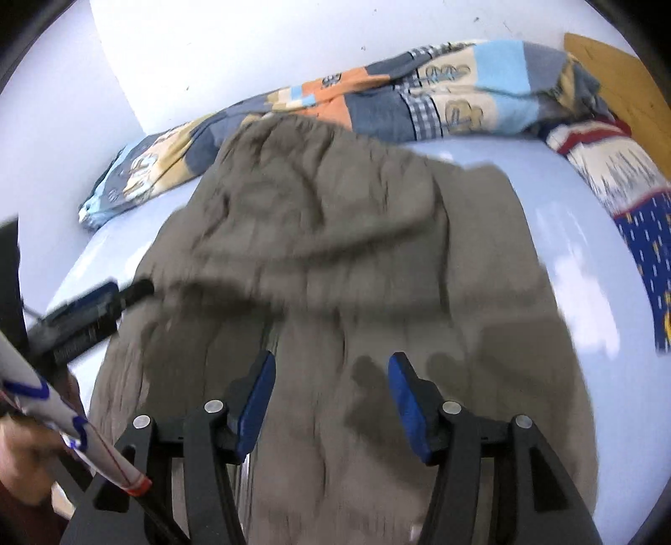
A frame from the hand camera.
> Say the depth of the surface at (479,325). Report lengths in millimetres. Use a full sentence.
The depth of the surface at (479,325) is 180 mm.
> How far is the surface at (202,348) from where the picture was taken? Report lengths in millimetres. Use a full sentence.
The distance from the camera to the surface at (202,348) is 217 mm.
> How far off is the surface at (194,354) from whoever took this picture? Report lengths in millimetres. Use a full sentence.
The surface at (194,354) has a depth from the camera of 215 mm.
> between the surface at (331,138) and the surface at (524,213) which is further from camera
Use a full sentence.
For the surface at (331,138) versus the surface at (524,213), the deeper object is the surface at (331,138).
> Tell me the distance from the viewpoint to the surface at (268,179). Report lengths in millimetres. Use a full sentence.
The surface at (268,179) appears at a camera distance of 227 mm.
